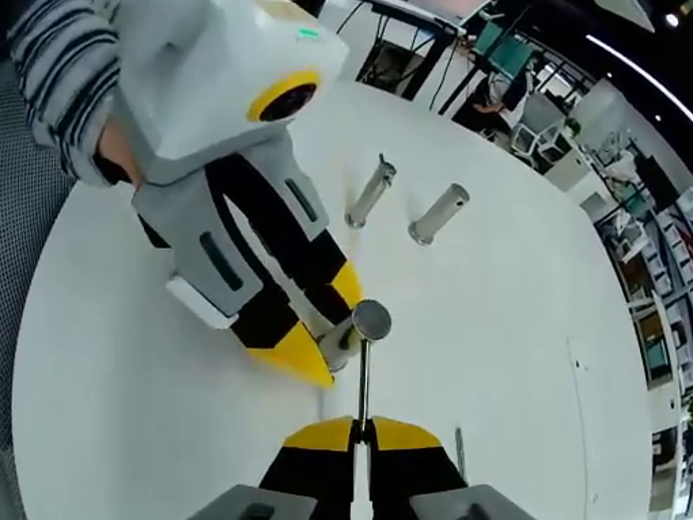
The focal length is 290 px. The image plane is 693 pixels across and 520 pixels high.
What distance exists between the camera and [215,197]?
0.353 feet

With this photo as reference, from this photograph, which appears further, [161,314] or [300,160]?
[300,160]

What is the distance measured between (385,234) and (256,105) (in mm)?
192

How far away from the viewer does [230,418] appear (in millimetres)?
134

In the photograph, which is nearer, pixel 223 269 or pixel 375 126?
pixel 223 269

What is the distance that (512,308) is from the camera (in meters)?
0.28

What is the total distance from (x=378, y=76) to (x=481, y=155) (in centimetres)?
197.4

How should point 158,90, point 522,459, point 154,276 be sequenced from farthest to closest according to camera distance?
point 522,459 > point 154,276 > point 158,90

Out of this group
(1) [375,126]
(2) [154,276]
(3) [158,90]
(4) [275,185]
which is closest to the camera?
(3) [158,90]

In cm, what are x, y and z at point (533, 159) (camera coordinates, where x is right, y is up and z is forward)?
(217.7, 125.0, 271.3)

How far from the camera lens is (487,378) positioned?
215mm

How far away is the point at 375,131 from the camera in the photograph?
1.159 ft

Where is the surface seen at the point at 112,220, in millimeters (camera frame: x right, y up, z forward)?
(-177, 36, 163)

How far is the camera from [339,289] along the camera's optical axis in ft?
0.50

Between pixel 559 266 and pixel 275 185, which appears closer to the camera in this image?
pixel 275 185

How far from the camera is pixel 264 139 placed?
0.12m

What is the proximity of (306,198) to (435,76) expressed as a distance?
1.98 metres

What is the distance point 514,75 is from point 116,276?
1.83 meters

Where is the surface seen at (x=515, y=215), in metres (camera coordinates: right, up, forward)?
(0.270, 0.079, 0.400)

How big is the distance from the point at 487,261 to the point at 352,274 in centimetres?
20.7

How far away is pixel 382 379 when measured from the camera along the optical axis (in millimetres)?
181

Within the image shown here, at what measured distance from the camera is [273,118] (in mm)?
87

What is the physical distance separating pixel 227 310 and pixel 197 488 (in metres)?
0.11
